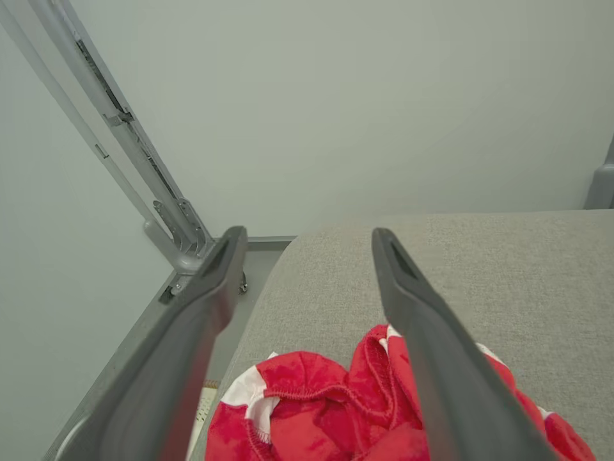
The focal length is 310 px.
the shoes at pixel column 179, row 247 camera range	Shoes not found.
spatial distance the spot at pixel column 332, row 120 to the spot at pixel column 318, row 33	6.4 inches.
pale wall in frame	Yes.
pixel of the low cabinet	Not in frame.
